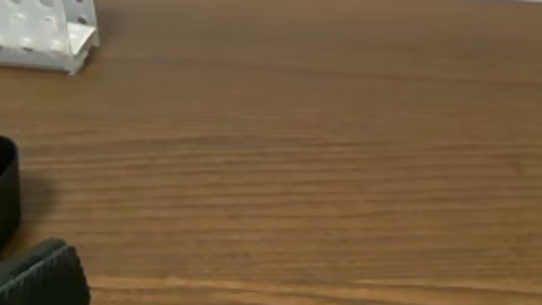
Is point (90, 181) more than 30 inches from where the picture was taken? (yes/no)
no
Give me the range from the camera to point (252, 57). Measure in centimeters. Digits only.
50.6
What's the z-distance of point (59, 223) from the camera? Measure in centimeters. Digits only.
35.7
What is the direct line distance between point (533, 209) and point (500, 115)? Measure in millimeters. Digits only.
102
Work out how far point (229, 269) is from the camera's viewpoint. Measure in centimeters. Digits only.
32.9
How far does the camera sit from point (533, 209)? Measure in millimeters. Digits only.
360
